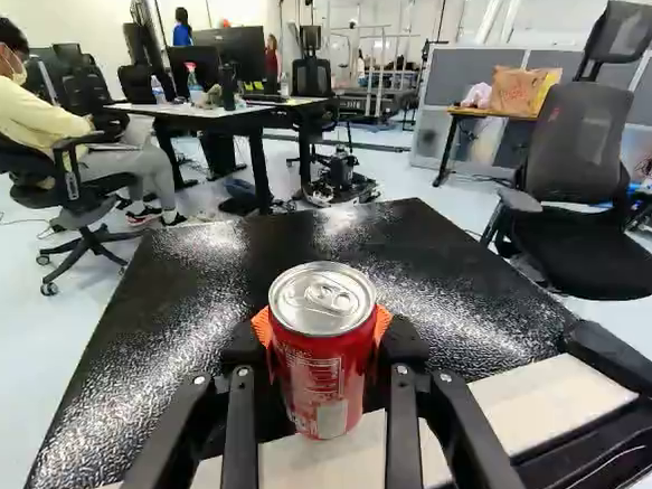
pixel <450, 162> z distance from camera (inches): 124.8
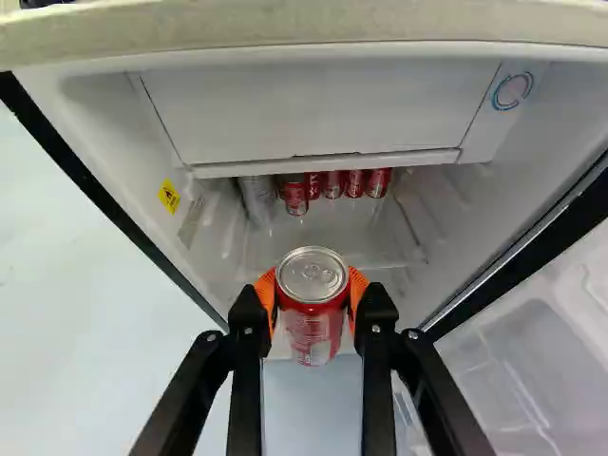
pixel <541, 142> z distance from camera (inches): 8.9
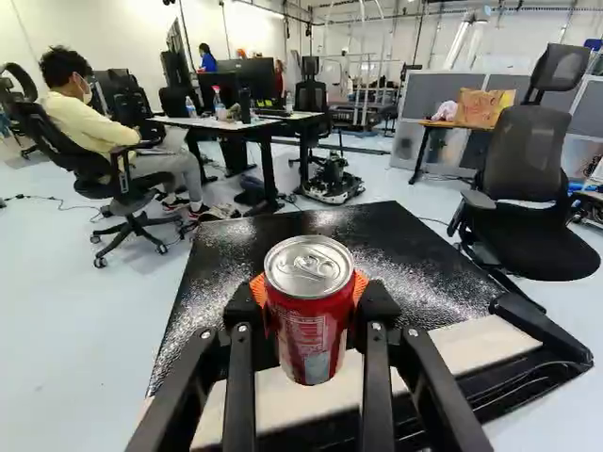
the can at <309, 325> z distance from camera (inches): 5.0
